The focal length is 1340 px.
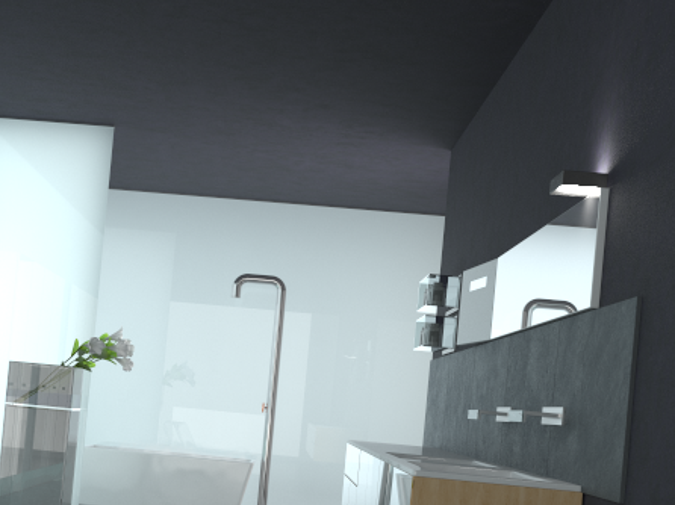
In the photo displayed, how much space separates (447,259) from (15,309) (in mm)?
3977

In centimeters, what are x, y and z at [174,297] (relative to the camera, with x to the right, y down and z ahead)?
(-197, 53, 1620)

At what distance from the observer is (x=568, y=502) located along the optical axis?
19.4ft

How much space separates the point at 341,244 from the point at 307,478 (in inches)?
112

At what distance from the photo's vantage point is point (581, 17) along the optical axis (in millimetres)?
7183

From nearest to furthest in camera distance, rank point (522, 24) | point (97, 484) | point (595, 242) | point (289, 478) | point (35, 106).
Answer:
1. point (595, 242)
2. point (522, 24)
3. point (35, 106)
4. point (97, 484)
5. point (289, 478)

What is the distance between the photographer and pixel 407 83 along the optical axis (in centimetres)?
1026

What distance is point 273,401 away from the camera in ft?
50.4

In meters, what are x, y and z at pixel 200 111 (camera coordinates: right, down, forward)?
(-1.19, -1.22, 11.67)

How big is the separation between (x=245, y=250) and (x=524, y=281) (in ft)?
28.8

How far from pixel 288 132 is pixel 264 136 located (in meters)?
0.37

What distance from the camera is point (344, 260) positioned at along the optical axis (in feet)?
53.6

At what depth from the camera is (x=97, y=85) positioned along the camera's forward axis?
11.0 meters

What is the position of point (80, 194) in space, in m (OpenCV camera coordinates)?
(-2.39, -0.55, 12.44)

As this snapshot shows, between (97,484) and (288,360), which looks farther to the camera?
(288,360)

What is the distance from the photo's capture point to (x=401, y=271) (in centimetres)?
1636

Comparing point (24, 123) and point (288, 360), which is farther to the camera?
point (288, 360)

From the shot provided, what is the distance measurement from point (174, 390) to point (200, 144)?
403 centimetres

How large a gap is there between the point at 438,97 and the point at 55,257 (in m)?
3.99

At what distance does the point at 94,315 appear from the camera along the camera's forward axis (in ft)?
40.4

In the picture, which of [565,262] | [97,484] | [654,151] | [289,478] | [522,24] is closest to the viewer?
[654,151]

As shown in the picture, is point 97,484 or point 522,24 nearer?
point 522,24

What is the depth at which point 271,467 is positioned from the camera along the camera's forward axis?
1601 cm
